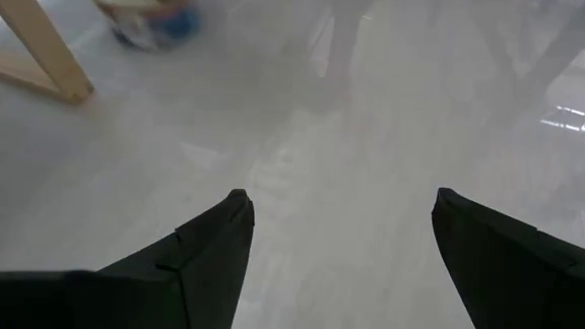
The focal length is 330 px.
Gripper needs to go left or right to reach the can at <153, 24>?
Left.
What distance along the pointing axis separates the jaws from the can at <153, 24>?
Roughly 206 mm.
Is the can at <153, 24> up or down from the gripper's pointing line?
Up.
